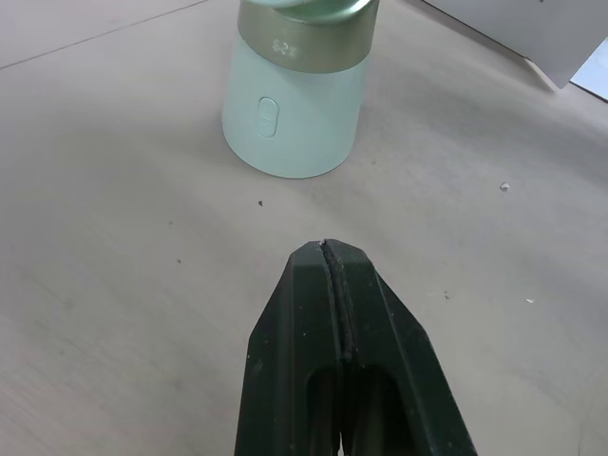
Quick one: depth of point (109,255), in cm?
Looks like 16.2cm.
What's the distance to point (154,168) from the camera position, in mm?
Roughly 196mm.
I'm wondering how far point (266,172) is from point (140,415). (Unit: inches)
Somewhere around 5.1in.
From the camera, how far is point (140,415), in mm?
128mm from the camera.
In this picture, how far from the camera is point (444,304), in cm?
Somewhere near 17.7cm.
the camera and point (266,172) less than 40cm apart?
yes
